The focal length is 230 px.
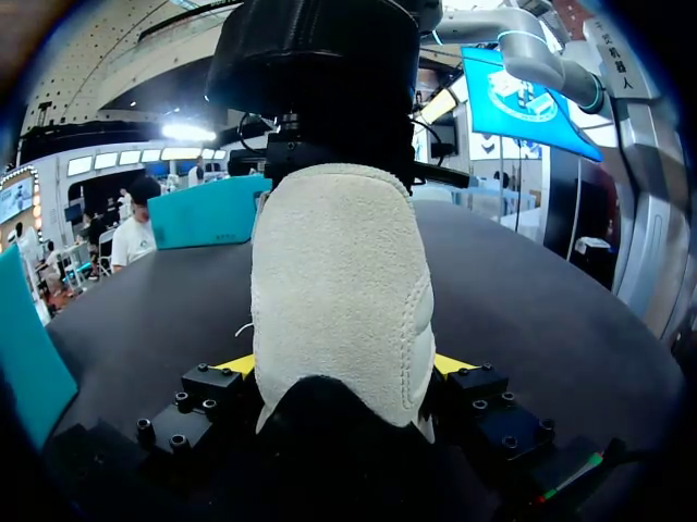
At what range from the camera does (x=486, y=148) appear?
10.898 feet

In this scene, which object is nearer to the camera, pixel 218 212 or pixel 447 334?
pixel 447 334

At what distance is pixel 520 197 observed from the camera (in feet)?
4.926

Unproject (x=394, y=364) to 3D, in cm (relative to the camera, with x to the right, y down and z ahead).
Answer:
(1.4, 2.9, 6.4)

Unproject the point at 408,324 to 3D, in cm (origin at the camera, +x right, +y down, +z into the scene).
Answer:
(1.9, 1.8, 6.6)

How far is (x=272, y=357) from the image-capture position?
0.068 metres

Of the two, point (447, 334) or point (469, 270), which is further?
point (469, 270)

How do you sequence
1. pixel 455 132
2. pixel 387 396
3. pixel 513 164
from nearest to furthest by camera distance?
1. pixel 387 396
2. pixel 513 164
3. pixel 455 132

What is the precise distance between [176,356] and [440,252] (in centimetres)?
36.8

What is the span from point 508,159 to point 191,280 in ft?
13.597

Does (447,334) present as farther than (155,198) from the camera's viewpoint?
No

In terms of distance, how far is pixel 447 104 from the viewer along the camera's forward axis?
412.0 cm

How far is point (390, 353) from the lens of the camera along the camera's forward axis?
64mm

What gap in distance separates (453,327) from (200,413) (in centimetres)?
18.6

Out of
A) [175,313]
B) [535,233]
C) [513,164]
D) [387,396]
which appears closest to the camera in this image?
[387,396]

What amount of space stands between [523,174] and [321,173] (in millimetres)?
3736

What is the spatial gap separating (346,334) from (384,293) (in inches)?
0.64

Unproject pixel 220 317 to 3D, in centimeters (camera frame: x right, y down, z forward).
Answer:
(-12.7, 5.1, 20.4)

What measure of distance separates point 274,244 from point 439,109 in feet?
20.793

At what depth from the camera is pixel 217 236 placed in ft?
1.445

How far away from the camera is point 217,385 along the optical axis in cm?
6.5

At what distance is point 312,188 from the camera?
2.80 inches

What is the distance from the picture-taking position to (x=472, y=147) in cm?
381.2
